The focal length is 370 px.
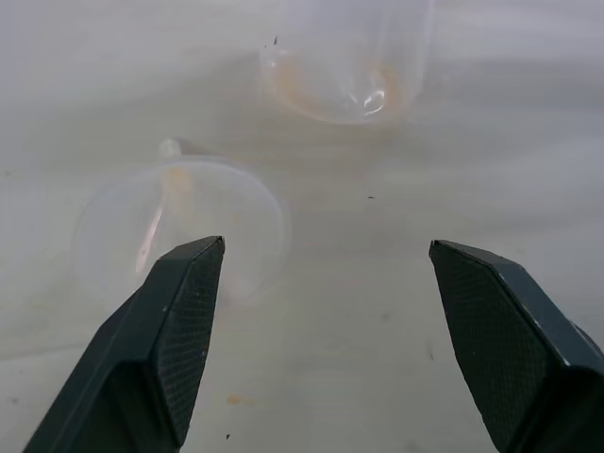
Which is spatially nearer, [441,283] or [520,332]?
[520,332]

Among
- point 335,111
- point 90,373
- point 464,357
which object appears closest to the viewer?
point 90,373

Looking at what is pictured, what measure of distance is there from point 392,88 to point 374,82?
10mm

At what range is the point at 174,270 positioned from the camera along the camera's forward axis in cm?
7.3

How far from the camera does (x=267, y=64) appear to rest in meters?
0.205

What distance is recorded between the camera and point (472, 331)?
79 millimetres

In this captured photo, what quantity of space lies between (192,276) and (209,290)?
13 millimetres

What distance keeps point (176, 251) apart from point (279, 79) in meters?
0.142

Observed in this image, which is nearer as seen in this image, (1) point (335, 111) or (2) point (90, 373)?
(2) point (90, 373)

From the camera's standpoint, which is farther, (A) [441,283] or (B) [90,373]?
(A) [441,283]

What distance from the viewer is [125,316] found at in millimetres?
64

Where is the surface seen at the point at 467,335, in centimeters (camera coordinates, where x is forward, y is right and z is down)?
(8.2, 3.7, 2.4)

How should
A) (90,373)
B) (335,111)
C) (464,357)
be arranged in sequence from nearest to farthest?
(90,373) < (464,357) < (335,111)

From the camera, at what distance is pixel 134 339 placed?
6.0 centimetres

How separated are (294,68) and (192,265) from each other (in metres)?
0.161

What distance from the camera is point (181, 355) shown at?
0.067 m

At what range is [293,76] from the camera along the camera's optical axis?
199mm

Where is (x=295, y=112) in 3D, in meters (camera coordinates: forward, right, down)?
(0.183, -0.003, -0.056)

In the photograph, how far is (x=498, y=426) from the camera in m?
0.069

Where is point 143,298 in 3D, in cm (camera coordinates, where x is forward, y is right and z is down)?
(6.6, -2.8, 1.3)

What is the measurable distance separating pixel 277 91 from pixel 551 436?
0.577 feet

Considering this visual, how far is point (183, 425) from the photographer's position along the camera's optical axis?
68mm
